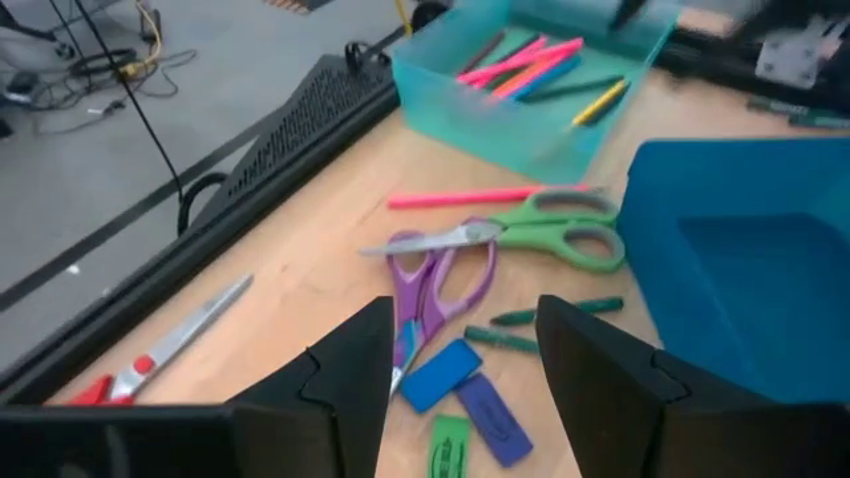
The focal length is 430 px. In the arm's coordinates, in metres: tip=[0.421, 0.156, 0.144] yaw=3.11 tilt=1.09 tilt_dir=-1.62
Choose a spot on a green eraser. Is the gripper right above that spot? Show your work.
Green eraser: pixel (446, 445)
Spot straight below the gripper: (441, 473)
Gap right in the picture ≈ 0.003 m
Gap up in the picture ≈ 0.012 m
Picture right, in the arm's axes = (cos(yaw), sin(yaw)) = (cos(3.11), sin(3.11)) = (-1.000, 0.032)
Picture up, in the arm's axes = (-sin(yaw), cos(yaw)) = (-0.032, -1.000)
Move = gap right · picture right + gap up · picture up = 0.003 · (-1.000, 0.032) + 0.012 · (-0.032, -1.000) = (-0.003, -0.012) m
Target = tip + move = (0.421, 0.156) + (-0.003, -0.012) = (0.418, 0.144) m
Distance to move = √((-0.003)² + (-0.012)²) = 0.012 m
Lined up (within 0.02 m)? 0.012 < 0.02, so yes
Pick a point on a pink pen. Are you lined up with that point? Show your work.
Pink pen: pixel (485, 199)
Spot straight below the gripper: (441, 473)
Gap right in the picture ≈ 0.037 m
Gap up in the picture ≈ 0.192 m
Picture right, in the arm's axes = (cos(yaw), sin(yaw)) = (cos(3.11), sin(3.11)) = (-1.000, 0.032)
Picture up, in the arm's axes = (-sin(yaw), cos(yaw)) = (-0.032, -1.000)
Move = gap right · picture right + gap up · picture up = 0.037 · (-1.000, 0.032) + 0.192 · (-0.032, -1.000) = (-0.043, -0.191) m
Target = tip + move = (0.421, 0.156) + (-0.043, -0.191) = (0.378, -0.035) m
Distance to move = √((-0.043)² + (-0.191)²) = 0.196 m
Lined up (within 0.02 m)? 0.196 ≥ 0.02, so no
